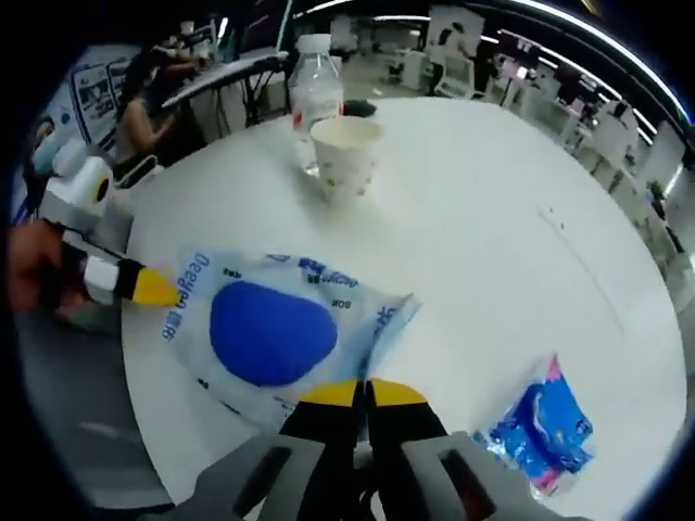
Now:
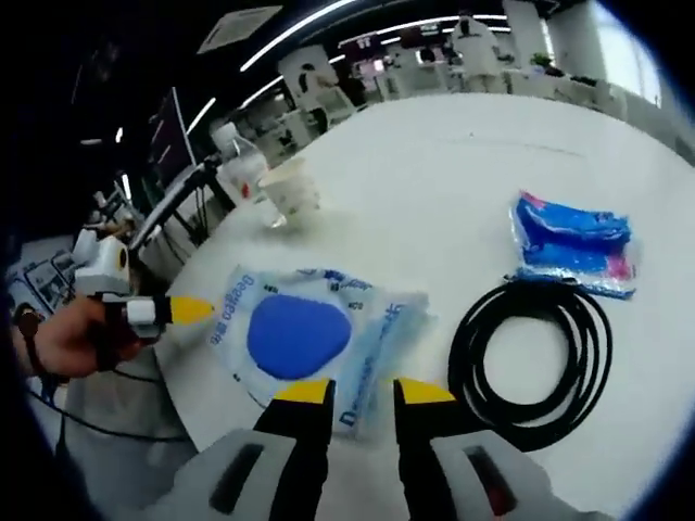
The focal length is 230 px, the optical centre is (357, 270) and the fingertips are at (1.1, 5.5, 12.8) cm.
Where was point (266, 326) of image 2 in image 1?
[231, 320]
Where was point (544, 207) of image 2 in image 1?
[554, 380]
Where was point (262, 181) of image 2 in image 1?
[317, 128]
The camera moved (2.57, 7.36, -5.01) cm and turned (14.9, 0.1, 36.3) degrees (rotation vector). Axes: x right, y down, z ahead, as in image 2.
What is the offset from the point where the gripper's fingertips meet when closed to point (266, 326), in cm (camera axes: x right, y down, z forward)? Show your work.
Same point in image 1: (231, 320)
Lens distortion: large, but it has little effect on this depth
Without the rotation = (231, 320) rotated by (-14.9, -0.1, -36.3) degrees = (294, 463)
Shift in y = 463 - 326 = 137 px
Pixels from centre = 463 - 270 = 193 px
Depth = (focal length · move down - pixels from centre · move ahead) / shift = (230 · 7.36 - 193 · (-5.01)) / 137 = (1692.8 - (-966.93)) / 137 = 2659.73 / 137 = 19.4 cm
Right of the camera ≈ -8.3 cm
Down from the camera ≈ 5.0 cm
Offset = (right, down, depth) - fingertips = (-8.3, 5.0, 19.4) - (1.1, 5.5, 12.8) = (-9.4, -0.5, 6.6) cm
Between the fingers? no
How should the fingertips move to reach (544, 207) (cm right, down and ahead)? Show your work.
Same point in image 1: (554, 380)
Lens distortion: too large to triangulate
Estimated depth ≈ 17.6 cm
Right of the camera ≈ 19.7 cm
Down from the camera ≈ -6.7 cm
Offset = (right, down, depth) - fingertips = (19.7, -6.7, 17.6) - (1.1, 5.5, 12.8) = (18.6, -12.2, 4.8) cm
Between the fingers? no
